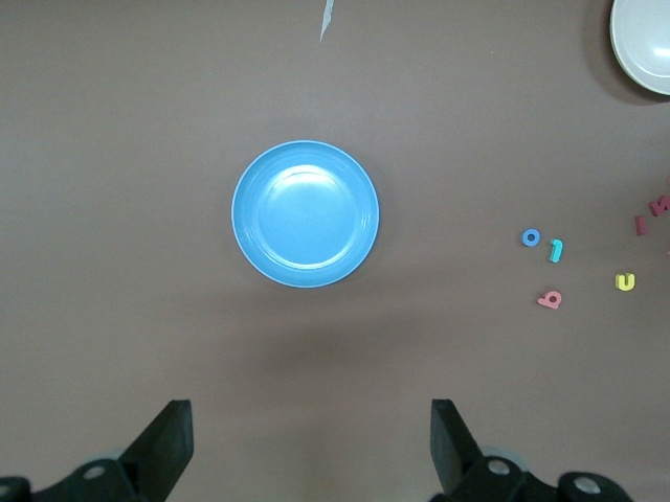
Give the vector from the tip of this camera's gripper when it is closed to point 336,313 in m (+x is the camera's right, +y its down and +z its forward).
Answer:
(0.008, 0.021, 0.426)

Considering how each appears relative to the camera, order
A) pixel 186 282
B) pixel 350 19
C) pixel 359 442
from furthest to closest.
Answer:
pixel 359 442 > pixel 186 282 > pixel 350 19

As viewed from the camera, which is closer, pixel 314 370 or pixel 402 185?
pixel 402 185

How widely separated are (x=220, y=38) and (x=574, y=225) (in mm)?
553

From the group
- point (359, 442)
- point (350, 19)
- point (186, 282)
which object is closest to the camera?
point (350, 19)

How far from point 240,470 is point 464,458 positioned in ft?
2.002

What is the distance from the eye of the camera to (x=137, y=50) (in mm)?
529

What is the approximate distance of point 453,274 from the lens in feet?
1.922

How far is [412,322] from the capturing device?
595mm

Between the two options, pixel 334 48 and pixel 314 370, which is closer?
pixel 334 48

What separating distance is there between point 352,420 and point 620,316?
43.2 cm

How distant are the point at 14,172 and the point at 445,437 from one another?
65.9cm

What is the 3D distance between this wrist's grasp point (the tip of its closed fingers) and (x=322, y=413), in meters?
0.483

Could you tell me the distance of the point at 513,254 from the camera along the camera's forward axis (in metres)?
0.584

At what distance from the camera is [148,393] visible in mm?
602

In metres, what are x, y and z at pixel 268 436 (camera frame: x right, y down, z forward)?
(-0.107, 0.277, 0.617)

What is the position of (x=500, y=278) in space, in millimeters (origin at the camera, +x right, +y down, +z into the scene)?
(237, 34, 589)

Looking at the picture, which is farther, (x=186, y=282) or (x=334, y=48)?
(x=186, y=282)

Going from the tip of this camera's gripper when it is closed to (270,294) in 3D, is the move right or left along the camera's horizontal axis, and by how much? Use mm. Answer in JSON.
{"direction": "left", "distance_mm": 87}

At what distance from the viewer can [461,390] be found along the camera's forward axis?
61.3cm

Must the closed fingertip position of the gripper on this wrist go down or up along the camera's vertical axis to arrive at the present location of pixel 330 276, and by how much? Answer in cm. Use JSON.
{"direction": "up", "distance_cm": 3.3}

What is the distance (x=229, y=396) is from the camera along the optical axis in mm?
606

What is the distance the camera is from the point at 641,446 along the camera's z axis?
635 mm

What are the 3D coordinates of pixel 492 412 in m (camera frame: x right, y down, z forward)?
(0.237, 0.241, 0.620)

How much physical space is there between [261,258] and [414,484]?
43.0 centimetres

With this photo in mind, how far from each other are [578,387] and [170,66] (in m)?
0.750

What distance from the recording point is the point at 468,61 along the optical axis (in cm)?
54.1
